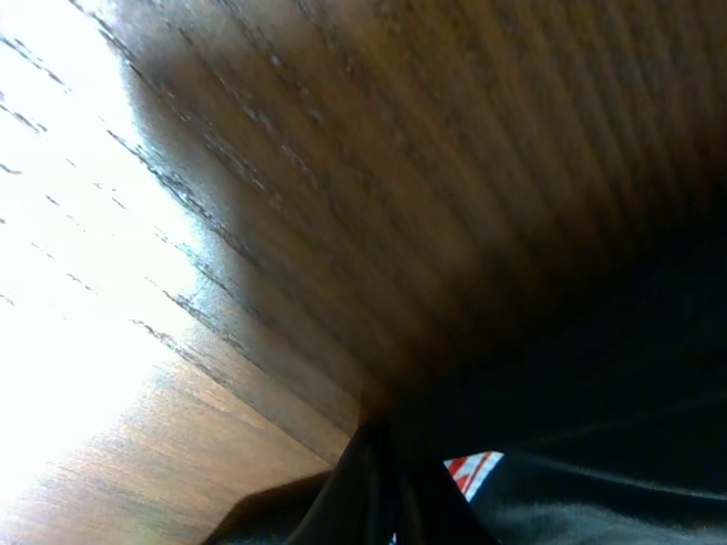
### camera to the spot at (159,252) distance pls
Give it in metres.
About 0.067 metres.

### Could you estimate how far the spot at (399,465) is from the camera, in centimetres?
About 8.1 centimetres.

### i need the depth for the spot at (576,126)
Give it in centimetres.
About 6.0 centimetres.

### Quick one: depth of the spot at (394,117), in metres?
About 0.057 metres.

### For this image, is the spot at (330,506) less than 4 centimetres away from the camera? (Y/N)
N.

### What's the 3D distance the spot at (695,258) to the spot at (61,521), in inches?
About 5.3 inches.

